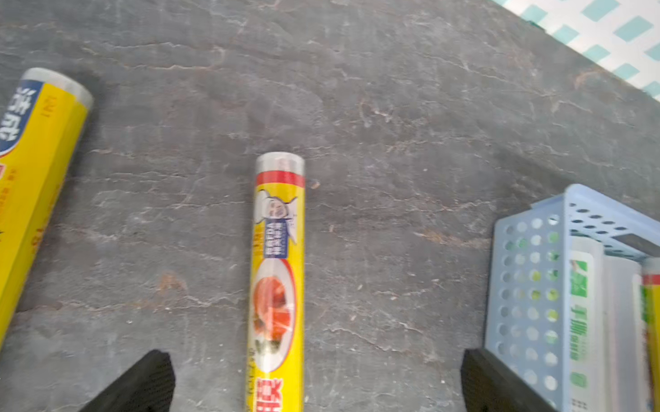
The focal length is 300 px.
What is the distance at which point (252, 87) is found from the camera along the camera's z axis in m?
0.28

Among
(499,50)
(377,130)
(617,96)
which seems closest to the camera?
(377,130)

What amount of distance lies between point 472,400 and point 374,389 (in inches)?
7.31

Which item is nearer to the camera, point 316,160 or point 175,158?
point 175,158

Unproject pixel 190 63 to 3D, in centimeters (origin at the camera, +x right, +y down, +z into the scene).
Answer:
(-12.8, -12.2, 26.7)

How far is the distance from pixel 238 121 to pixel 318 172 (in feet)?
0.28

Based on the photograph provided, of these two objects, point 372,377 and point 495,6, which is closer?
point 372,377

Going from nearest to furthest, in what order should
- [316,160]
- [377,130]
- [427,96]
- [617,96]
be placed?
[316,160] < [377,130] < [427,96] < [617,96]

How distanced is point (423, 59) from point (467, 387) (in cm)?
34.5

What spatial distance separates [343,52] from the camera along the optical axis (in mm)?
324

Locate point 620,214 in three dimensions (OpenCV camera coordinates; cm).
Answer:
(24.7, 0.6, 27.5)

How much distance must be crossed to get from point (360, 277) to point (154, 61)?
10.08 inches

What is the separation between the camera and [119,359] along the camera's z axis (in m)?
0.20

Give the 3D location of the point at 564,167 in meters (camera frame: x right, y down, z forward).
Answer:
(0.286, -0.045, 0.390)

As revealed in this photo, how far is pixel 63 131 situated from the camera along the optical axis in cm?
19.4

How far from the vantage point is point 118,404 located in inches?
2.70

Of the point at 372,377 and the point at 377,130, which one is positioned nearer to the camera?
the point at 372,377

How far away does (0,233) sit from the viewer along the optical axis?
166 millimetres

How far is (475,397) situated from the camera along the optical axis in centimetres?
8.9

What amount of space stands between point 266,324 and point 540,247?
0.764ft

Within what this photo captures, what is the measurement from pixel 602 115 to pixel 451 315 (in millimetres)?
368

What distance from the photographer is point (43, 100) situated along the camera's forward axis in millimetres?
188

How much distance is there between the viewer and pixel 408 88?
1.119 ft
